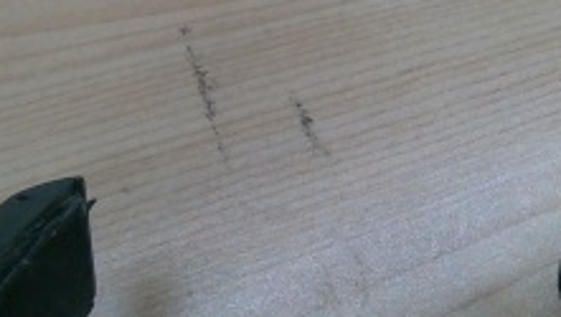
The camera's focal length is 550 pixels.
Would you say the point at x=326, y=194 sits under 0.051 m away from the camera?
no
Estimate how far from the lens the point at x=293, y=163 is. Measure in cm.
I'd estimate 13.0 cm.
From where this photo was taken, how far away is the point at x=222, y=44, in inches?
Somewhere near 5.7 in.
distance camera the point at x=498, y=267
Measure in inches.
Around 4.7 in.
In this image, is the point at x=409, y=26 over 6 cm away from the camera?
yes
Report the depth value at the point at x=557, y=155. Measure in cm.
It's 12.9 cm away.
